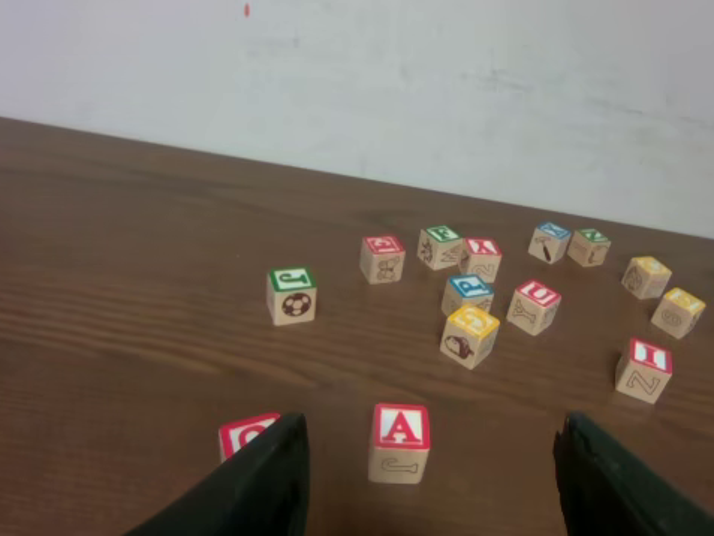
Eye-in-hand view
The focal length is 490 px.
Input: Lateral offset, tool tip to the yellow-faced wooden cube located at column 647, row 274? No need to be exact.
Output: Best guess: 21 centimetres to the right.
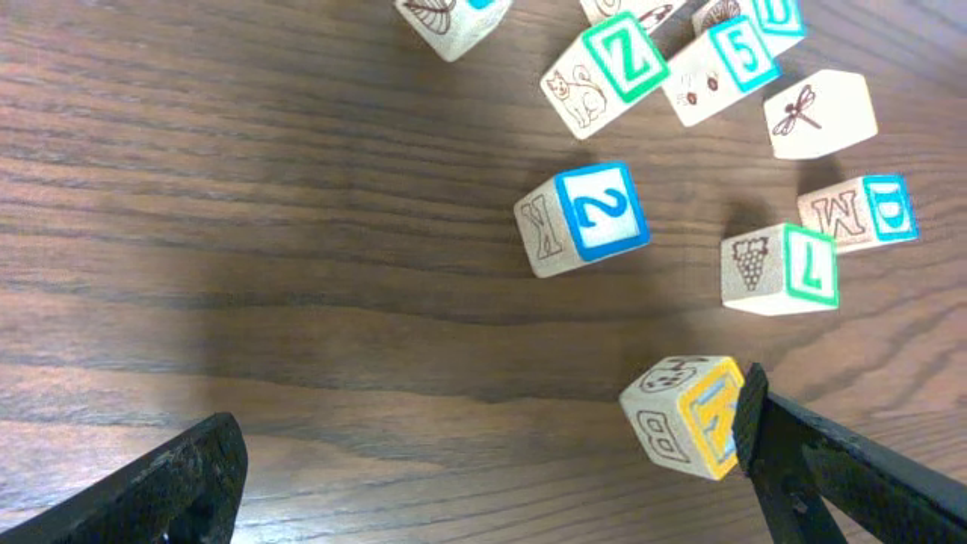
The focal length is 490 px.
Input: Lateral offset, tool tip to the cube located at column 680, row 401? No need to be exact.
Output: Best guess: 6 centimetres to the right.
